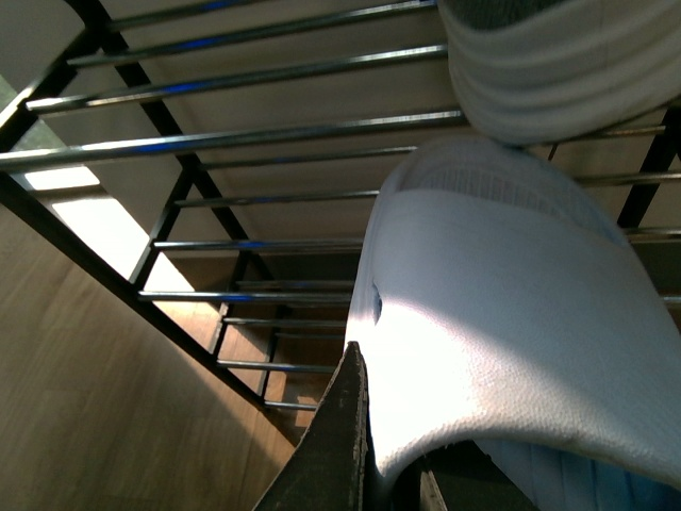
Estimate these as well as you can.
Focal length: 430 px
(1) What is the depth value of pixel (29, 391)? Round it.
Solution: Estimated at 74 centimetres.
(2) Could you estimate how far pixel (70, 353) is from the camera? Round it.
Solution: Looks like 78 centimetres.
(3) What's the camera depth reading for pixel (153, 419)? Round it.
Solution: The camera is 71 centimetres from pixel (153, 419).
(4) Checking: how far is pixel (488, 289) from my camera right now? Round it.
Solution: It's about 8 centimetres away.
